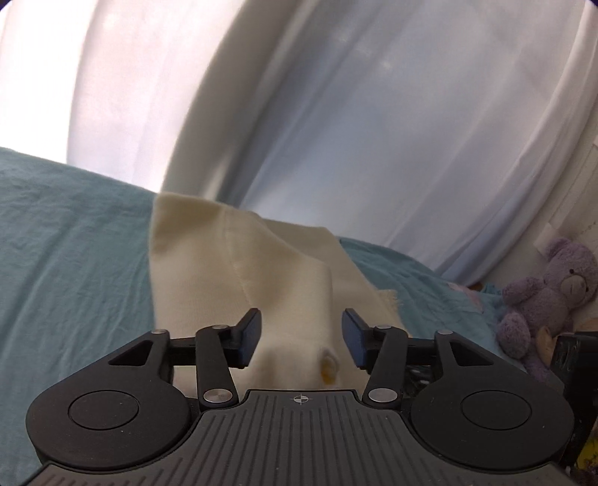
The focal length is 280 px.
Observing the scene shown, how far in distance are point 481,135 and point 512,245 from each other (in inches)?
16.95

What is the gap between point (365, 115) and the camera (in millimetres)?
414

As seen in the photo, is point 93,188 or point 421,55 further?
point 421,55

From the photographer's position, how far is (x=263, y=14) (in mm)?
252

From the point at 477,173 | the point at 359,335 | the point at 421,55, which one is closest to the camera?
the point at 359,335

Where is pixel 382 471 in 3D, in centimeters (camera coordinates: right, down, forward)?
(1.5, 4.1, 3.8)

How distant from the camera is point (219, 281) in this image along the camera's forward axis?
243 mm

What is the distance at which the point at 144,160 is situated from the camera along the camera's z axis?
364mm

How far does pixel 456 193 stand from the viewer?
0.56 metres

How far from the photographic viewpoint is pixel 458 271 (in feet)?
2.56

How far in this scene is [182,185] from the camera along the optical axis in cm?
40.3

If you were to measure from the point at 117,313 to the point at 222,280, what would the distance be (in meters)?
0.10

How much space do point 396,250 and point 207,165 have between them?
1.559 ft

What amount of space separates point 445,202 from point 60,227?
69.8 centimetres

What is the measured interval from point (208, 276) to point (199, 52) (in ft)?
0.94

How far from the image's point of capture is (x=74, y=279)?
0.652 ft

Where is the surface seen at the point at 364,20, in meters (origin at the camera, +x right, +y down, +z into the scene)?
(0.094, -0.331, 0.299)

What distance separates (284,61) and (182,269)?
299mm

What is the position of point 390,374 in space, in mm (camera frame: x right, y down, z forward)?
(25, 35, 69)

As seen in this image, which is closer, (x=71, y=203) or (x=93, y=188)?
(x=71, y=203)

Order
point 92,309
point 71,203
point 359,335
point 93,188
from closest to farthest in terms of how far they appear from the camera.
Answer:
point 359,335 → point 92,309 → point 71,203 → point 93,188

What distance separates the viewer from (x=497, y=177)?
0.54 m

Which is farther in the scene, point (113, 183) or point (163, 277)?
point (113, 183)
